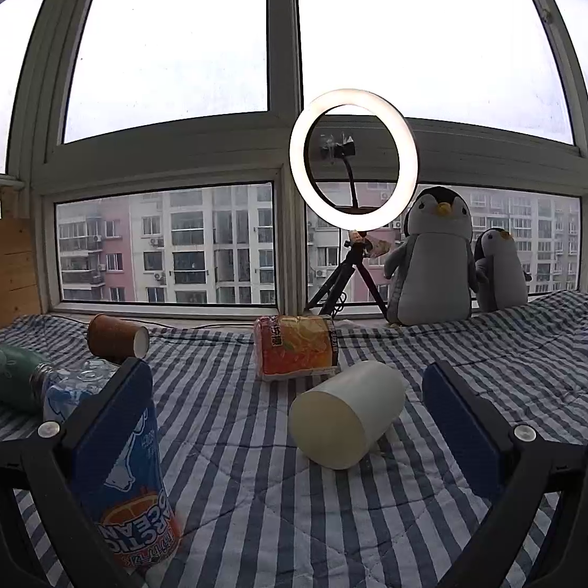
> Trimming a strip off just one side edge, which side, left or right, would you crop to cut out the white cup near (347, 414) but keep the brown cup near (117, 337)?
Right.
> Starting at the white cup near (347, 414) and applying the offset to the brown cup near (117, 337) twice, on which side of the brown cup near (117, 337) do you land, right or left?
Left.
